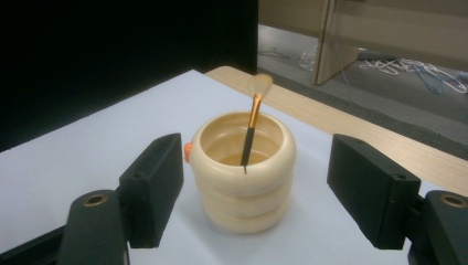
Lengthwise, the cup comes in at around 12.5cm.
